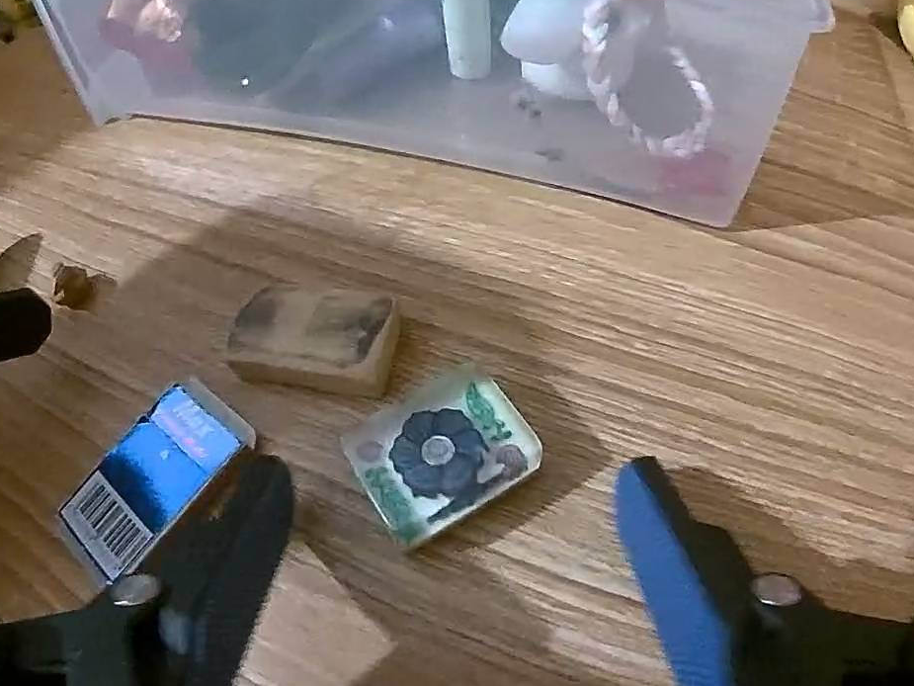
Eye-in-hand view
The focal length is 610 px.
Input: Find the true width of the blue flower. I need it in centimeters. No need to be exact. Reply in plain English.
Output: Edge to edge, the blue flower spans 2 cm.
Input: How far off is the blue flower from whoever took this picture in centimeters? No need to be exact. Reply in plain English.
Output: The z-distance from the camera to the blue flower is 12 cm.
